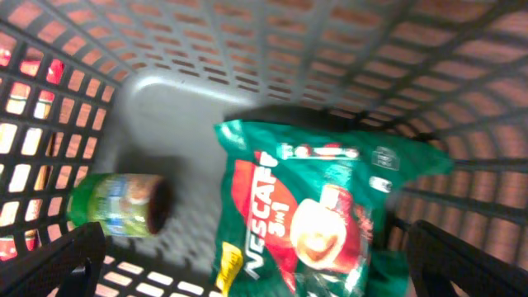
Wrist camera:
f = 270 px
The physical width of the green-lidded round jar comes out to 6.5 cm.
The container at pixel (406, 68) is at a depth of 17.8 cm.
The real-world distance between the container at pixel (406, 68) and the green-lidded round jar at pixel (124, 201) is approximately 27.8 cm.
